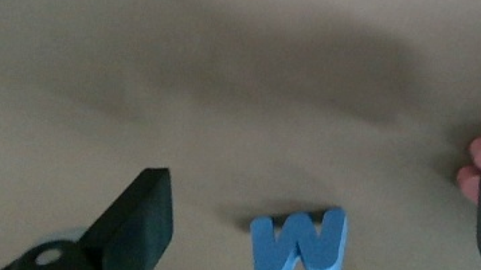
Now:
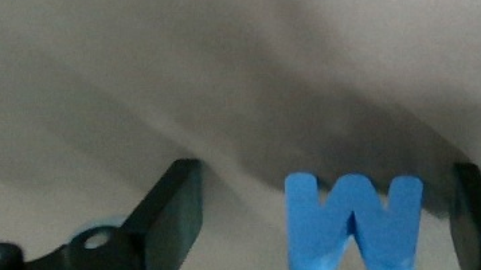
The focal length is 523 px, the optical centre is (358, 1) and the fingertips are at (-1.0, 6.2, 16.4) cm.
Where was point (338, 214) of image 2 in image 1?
[287, 242]
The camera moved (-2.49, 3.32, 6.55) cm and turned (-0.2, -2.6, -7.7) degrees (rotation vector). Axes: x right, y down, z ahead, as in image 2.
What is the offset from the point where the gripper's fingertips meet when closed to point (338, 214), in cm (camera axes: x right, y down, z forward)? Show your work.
Same point in image 1: (287, 242)
Lens distortion: small
Corrected for the turn = (287, 242) rotated by (0.2, 2.6, 7.7) degrees = (280, 228)
Disparity in x = 280 - 338 = -58 px
Pixels from centre = 280 - 358 = -78 px
Depth = (focal length * move right - pixels from centre * move ahead) / disparity = (523 * (-2.49) - (-78) * 6.55) / (-58) = (-1302.27 - (-510.9)) / (-58) = -791.37 / (-58) = 13.6 cm
Right of the camera = (x - centre x) * depth / focal length = (338 - 358) * 13.6 / 523 = -0.5 cm
Down from the camera = (y - centre y) * depth / focal length = (214 - 1) * 13.6 / 523 = 5.5 cm
From the fingertips = (right, down, depth) - fingertips = (-0.5, 5.5, 13.6) - (-1.0, 6.2, 16.4) = (0.5, -0.7, -2.8) cm
Is that point where the fingertips would close? maybe
